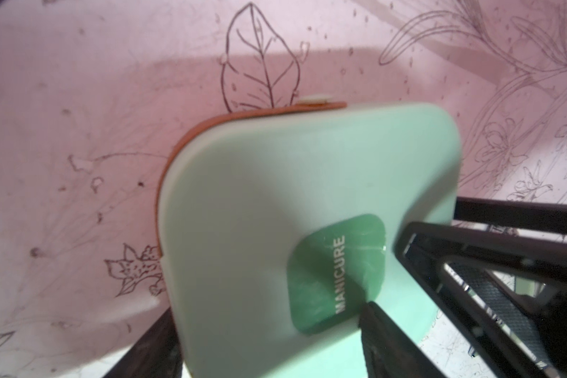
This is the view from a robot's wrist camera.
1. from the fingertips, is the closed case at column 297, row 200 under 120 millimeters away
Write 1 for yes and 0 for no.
1
